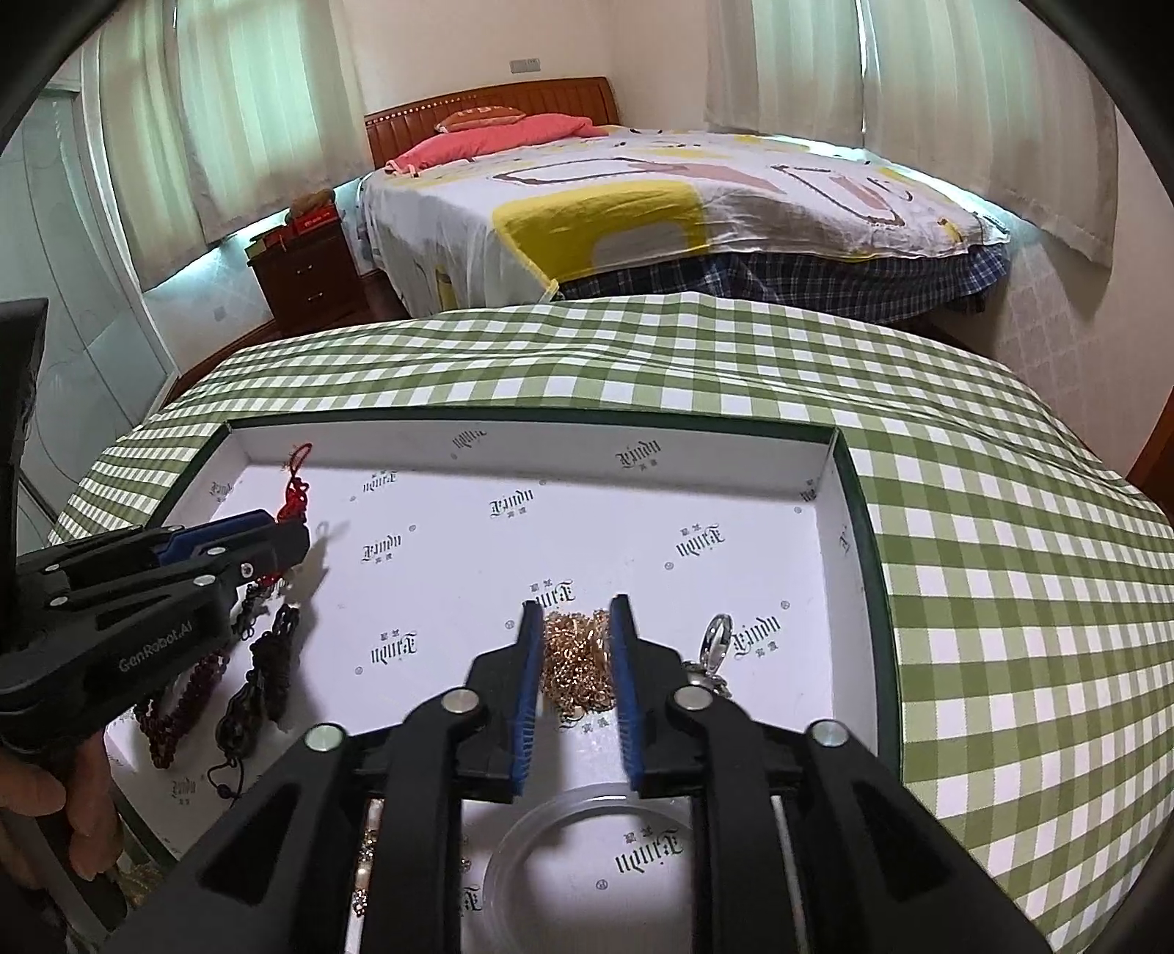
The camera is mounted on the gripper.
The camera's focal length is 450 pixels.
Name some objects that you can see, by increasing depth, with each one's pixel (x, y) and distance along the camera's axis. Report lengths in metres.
clear bangle bracelet: [502, 870], 0.091 m
black braided bracelet: [263, 696], 0.128 m
white box: [431, 530], 0.181 m
bed: [772, 221], 0.417 m
red pillow: [542, 128], 1.451 m
brown wooden nightstand: [309, 281], 1.568 m

